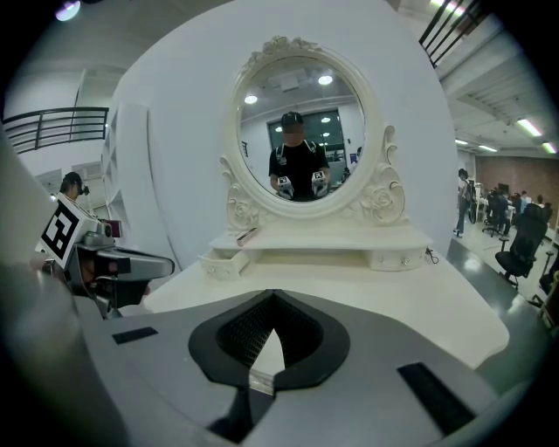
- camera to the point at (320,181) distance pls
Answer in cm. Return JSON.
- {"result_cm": 42.8}
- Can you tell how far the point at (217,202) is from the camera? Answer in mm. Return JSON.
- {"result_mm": 609}
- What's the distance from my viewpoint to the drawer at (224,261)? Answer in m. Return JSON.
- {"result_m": 0.371}
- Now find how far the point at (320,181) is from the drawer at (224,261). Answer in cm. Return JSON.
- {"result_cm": 40.5}
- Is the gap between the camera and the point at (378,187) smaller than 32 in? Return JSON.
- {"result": true}
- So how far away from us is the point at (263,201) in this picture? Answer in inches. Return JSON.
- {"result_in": 18.6}
